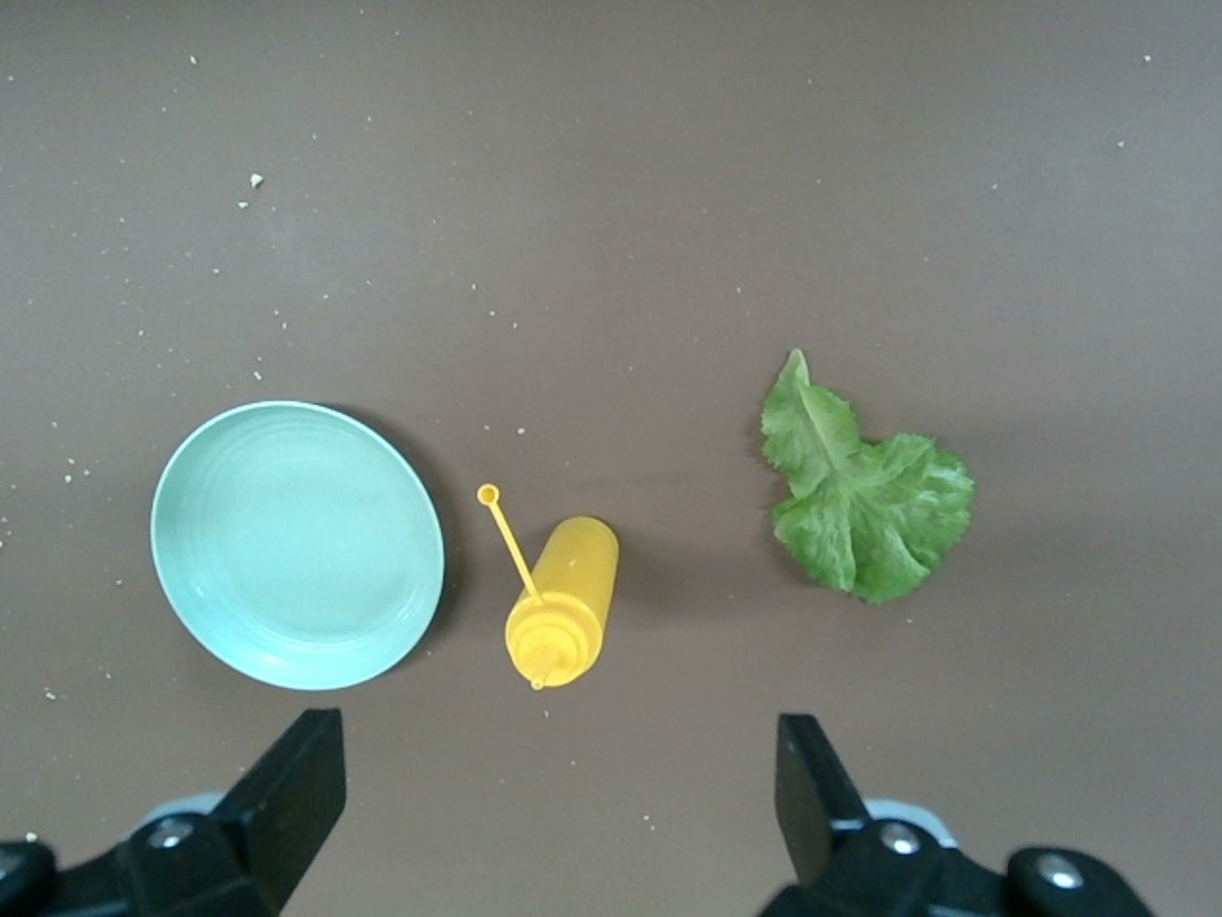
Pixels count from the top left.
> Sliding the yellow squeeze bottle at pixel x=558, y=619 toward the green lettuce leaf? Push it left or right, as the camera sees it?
right
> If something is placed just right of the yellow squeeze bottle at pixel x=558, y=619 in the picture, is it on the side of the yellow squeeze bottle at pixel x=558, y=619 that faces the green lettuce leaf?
yes
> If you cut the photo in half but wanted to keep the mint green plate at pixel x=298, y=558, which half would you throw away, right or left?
right
